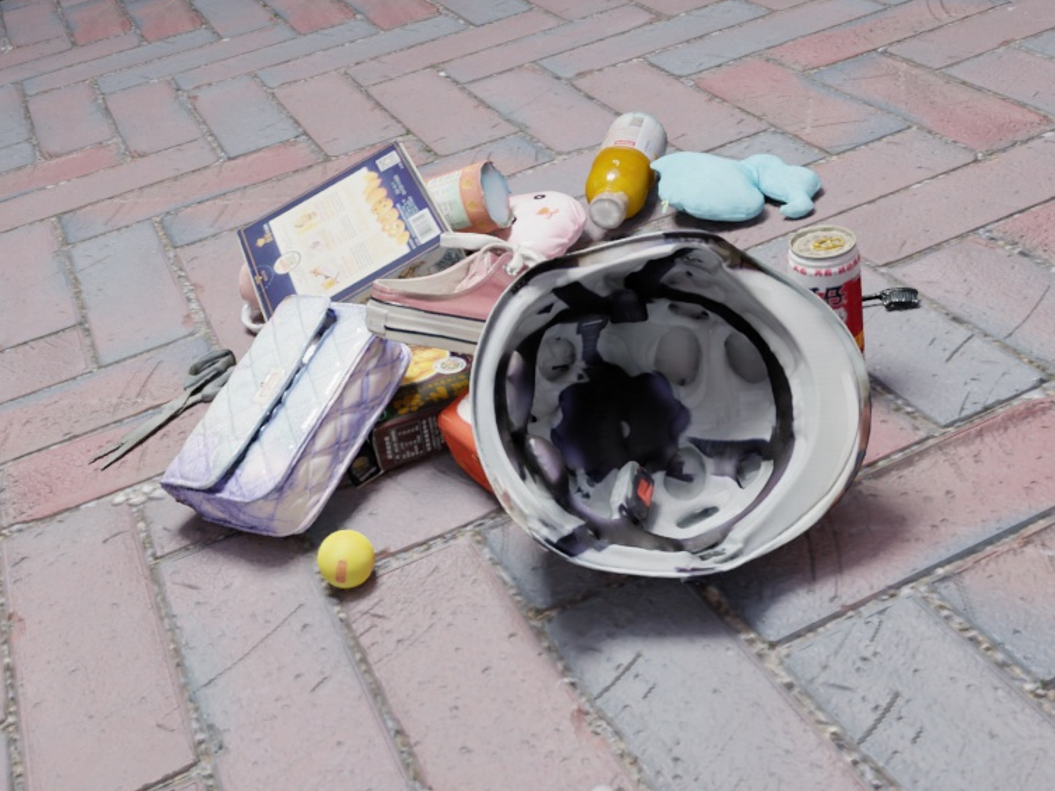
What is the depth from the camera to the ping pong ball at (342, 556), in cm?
90.7
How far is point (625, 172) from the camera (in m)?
1.317
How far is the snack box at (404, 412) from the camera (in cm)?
106.1
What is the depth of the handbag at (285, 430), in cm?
100.3
